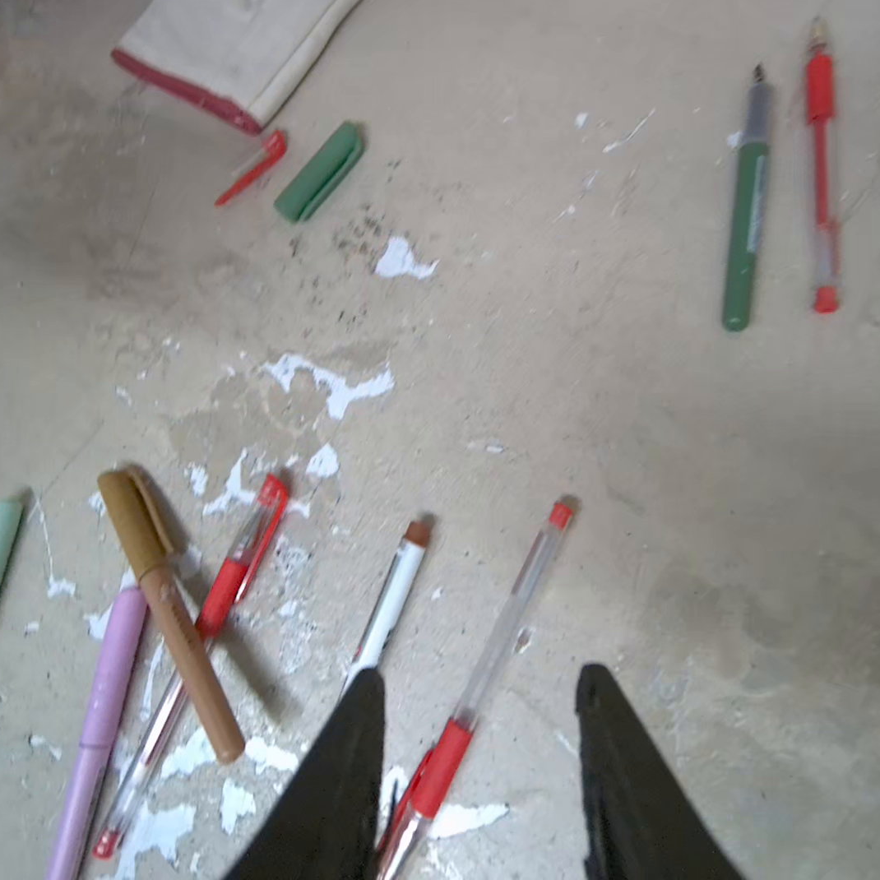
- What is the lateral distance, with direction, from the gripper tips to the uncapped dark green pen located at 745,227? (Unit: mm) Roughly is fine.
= 111 to the right
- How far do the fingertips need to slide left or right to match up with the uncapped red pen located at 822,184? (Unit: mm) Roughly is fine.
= 145 to the right
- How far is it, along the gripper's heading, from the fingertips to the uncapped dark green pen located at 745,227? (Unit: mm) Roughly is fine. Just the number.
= 173
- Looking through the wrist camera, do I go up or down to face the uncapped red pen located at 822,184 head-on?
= up
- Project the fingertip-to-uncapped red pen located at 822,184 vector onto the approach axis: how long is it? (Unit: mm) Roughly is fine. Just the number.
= 184
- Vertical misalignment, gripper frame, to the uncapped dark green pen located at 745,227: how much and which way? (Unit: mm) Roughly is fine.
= 40 up
